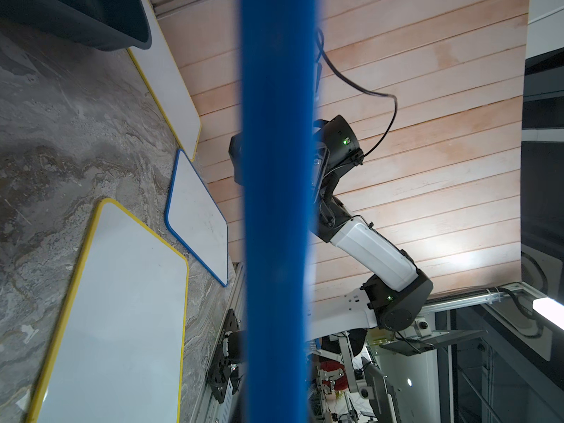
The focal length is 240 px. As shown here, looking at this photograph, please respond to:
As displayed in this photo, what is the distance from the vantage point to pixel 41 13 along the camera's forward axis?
0.198m

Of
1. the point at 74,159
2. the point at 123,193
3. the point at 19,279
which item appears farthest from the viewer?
the point at 123,193

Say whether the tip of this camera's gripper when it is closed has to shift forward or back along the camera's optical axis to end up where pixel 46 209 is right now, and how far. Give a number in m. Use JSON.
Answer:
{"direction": "forward", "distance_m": 0.121}

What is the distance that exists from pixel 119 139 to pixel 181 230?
0.597 feet

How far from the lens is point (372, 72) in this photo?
680 mm

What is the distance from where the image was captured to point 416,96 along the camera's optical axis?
0.694m

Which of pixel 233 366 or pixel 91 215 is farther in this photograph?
pixel 233 366

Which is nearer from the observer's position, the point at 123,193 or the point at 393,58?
the point at 123,193

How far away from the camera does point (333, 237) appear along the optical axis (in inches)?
15.19

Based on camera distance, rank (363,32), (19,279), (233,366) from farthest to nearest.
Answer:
1. (363,32)
2. (233,366)
3. (19,279)

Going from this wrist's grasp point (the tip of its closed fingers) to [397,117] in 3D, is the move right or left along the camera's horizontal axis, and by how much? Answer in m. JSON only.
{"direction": "right", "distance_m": 0.336}

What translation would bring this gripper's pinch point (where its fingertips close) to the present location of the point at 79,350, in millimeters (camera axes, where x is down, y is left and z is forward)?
(73, 190, 122)

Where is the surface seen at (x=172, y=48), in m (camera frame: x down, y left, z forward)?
(-0.414, 0.300, 0.639)

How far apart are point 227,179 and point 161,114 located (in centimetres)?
28.9

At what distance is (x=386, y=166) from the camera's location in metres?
0.743

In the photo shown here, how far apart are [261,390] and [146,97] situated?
0.516 meters

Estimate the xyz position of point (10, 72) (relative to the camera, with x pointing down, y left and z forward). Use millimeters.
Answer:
(-122, 254, 211)

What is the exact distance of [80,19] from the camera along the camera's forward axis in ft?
0.713

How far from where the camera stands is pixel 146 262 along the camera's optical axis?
33.9 centimetres

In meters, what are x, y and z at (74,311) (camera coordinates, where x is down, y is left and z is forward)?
(0.091, 0.201, 0.218)

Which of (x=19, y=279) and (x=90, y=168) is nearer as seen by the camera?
(x=19, y=279)

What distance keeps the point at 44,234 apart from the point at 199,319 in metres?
0.310

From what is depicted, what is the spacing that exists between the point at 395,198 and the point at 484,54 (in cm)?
41.0

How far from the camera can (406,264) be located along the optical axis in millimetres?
432

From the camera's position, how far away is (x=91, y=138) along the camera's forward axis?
28.9 centimetres

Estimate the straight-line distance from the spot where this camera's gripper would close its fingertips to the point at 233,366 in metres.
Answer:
0.515

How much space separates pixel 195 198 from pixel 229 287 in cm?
26.3
